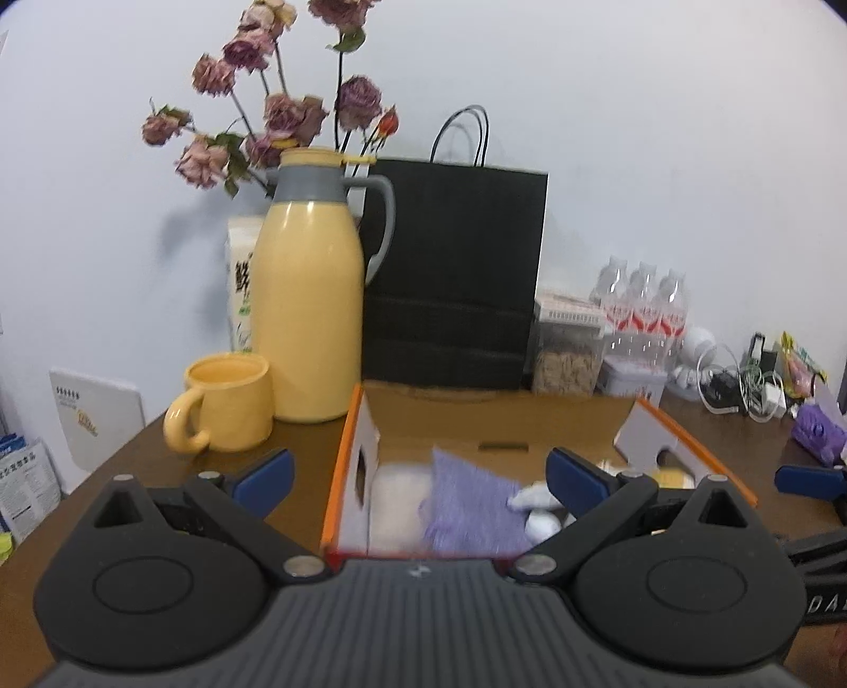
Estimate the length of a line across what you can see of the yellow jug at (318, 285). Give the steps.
Real span ≈ 13.4 cm
Opposite edges: (249, 281), (364, 289)
Span in the image = sqrt((364 - 249)^2 + (289 - 281)^2) = 115 px
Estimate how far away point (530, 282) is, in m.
0.529
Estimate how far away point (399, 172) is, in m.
0.514
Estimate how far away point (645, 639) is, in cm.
3.7
